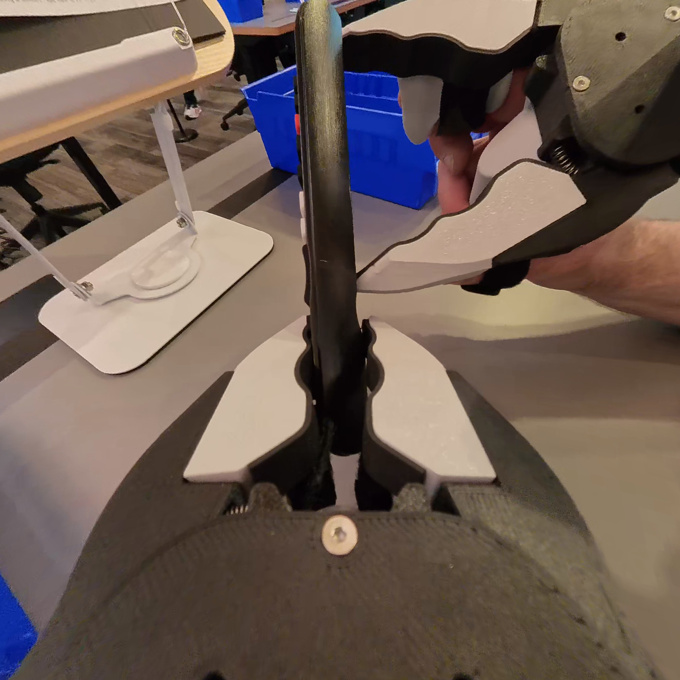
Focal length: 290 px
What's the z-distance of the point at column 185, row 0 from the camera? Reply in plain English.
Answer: From the look of it, the point at column 185, row 0 is 9.1 in from the camera.
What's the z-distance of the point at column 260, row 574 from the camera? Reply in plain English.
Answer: From the look of it, the point at column 260, row 574 is 1.8 in from the camera.
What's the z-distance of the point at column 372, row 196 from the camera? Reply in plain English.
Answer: From the look of it, the point at column 372, row 196 is 15.5 in from the camera.
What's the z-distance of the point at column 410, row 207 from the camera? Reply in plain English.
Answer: From the look of it, the point at column 410, row 207 is 14.7 in from the camera.
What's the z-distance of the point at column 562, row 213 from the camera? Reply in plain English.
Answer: From the look of it, the point at column 562, row 213 is 4.2 in from the camera.
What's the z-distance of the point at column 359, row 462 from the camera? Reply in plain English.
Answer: From the look of it, the point at column 359, row 462 is 7.7 in from the camera.
